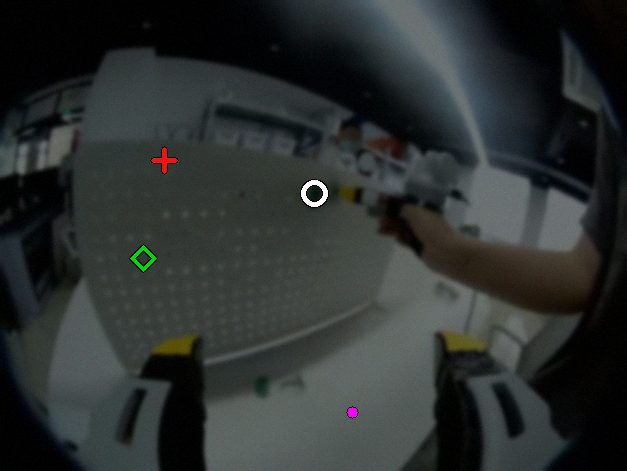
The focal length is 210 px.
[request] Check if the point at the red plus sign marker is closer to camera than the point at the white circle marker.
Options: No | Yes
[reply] Yes
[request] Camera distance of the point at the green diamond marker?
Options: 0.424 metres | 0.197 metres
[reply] 0.197 metres
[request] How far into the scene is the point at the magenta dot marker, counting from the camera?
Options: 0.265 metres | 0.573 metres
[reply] 0.265 metres
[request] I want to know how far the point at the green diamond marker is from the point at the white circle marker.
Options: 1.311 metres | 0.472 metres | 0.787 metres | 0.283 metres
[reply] 0.283 metres
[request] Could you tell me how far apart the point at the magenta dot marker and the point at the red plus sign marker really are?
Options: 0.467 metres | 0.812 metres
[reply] 0.467 metres
